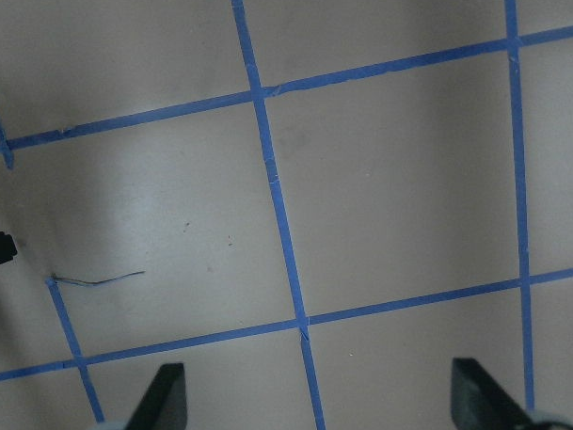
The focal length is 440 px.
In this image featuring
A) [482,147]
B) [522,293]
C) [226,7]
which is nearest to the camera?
[226,7]

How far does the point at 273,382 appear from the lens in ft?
1.618

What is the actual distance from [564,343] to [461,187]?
224 mm

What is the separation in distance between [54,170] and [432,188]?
0.372 metres

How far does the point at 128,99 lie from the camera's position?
40.7cm

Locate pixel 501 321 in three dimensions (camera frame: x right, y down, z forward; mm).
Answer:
(234, 116, 479)

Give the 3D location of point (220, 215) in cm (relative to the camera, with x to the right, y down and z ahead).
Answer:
(-6.6, 0.0, 43.9)

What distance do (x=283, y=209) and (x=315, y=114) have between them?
0.098 metres

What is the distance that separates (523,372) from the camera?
497 millimetres

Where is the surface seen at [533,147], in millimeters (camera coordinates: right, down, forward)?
(241, -66, 428)

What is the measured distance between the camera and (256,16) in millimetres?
391

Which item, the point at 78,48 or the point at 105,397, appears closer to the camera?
the point at 78,48

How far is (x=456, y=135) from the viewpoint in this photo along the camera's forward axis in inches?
16.66

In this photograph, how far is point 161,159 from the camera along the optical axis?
423 millimetres

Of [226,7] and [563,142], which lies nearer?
[226,7]

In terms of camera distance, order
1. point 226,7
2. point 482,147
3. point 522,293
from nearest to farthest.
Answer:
point 226,7 → point 482,147 → point 522,293

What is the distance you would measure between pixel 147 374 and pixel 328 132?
0.330 meters

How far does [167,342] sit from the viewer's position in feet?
1.565

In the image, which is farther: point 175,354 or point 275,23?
point 175,354

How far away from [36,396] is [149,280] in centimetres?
19.9

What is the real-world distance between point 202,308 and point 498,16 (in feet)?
1.320

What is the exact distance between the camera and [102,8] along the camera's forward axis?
1.267 ft

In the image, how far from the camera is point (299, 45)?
398 millimetres
